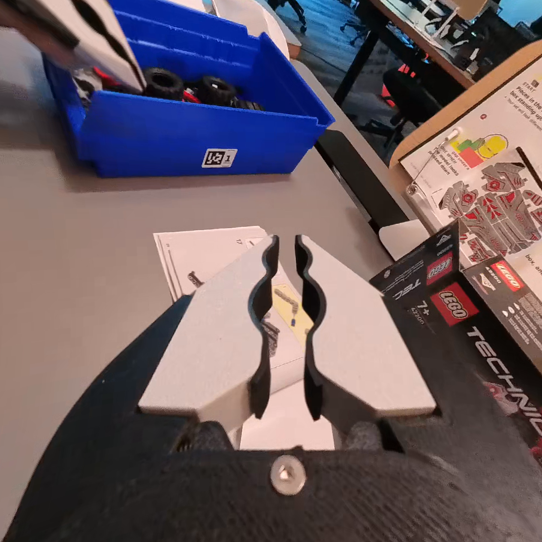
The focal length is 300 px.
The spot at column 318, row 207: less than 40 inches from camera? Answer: yes
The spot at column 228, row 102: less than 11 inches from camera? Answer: no
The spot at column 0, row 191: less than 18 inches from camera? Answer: yes
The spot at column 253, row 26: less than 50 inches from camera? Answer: yes
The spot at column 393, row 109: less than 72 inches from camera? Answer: no
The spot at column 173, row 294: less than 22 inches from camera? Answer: yes
